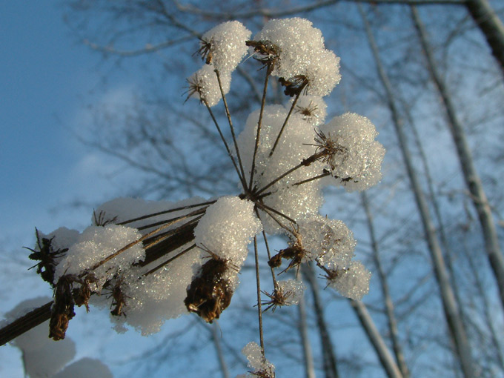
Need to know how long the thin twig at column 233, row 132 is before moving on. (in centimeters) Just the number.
4.8
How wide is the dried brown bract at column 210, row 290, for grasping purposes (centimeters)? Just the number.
1.3
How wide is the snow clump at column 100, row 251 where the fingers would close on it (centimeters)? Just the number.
1.9
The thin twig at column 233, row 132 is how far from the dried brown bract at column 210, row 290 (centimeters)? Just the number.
6.9
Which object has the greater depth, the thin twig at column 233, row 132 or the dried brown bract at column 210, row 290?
thin twig
